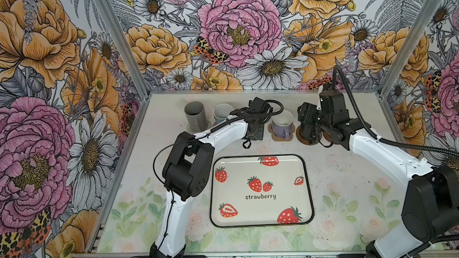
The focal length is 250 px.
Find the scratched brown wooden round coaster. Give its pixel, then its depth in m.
(298, 131), 1.075 m
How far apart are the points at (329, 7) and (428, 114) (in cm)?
56.7
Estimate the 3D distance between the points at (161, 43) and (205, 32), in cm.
20.6
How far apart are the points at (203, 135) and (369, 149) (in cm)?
38.9
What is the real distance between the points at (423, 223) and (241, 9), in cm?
87.4
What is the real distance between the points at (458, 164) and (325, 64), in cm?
63.2
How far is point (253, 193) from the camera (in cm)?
90.3
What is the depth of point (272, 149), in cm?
103.6
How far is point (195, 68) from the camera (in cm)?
118.5
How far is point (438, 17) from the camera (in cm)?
92.2
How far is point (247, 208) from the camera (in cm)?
87.8
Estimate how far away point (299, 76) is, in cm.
122.5
